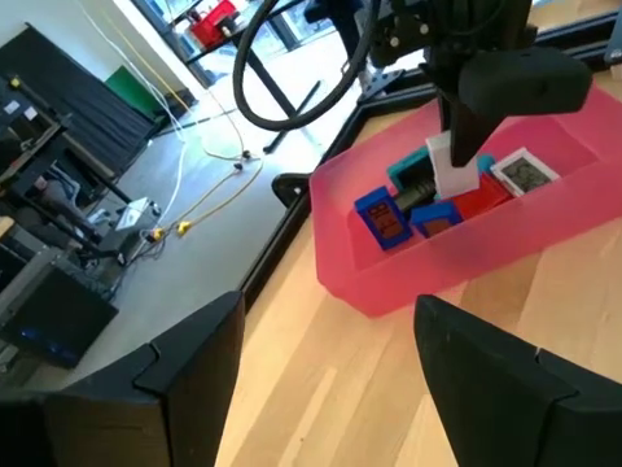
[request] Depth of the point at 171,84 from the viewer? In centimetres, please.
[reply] About 487.2 cm.
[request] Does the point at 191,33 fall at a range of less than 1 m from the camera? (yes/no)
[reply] no
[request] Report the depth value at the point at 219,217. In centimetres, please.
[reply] It's roughly 268.8 cm from the lens.
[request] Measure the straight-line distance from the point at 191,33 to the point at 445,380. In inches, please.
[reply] Close to 109.6 in.
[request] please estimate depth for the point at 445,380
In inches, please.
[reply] Approximately 3.5 in.
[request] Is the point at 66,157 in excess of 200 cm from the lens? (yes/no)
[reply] yes
